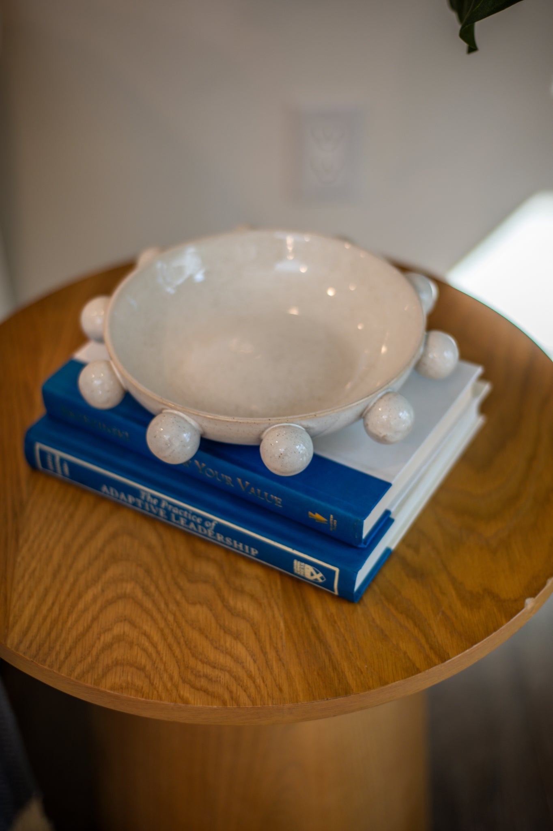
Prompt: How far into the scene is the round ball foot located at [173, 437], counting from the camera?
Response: 672 mm

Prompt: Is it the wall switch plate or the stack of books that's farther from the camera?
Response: The wall switch plate

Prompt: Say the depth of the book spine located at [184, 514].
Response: 738 mm

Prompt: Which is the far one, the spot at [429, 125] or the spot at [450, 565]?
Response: The spot at [429, 125]

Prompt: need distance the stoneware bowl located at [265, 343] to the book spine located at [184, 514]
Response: 156 mm

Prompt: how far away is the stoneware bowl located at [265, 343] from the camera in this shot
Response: 799 mm

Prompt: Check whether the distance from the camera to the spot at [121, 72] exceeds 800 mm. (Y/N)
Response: Y

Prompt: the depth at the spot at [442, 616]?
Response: 694 mm

